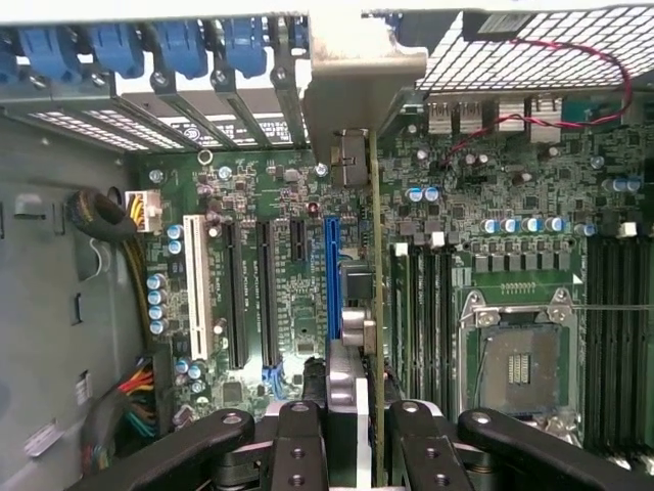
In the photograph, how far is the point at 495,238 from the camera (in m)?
0.25

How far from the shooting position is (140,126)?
176 millimetres

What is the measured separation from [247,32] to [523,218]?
200mm

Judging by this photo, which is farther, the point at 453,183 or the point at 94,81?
the point at 453,183

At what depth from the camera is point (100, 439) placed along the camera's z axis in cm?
18.6

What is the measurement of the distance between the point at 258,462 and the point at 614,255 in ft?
0.83

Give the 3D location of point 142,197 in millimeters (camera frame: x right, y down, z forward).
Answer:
(-102, -29, 223)

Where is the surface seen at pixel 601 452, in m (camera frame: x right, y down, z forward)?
(0.173, 0.127, 0.250)

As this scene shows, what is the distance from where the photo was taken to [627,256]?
0.25m

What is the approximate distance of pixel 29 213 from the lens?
0.526 feet

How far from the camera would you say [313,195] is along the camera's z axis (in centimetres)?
24.5

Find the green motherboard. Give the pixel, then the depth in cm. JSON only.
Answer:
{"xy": [296, 266], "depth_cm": 24.8}

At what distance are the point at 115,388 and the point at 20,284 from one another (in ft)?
0.25

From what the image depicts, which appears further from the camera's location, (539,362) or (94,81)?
(539,362)

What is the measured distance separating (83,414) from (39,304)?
62 mm

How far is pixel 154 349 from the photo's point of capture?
0.24m

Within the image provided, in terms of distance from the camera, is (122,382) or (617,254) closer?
(122,382)

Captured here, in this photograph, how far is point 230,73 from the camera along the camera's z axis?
0.13 meters

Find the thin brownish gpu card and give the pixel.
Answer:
(376, 308)
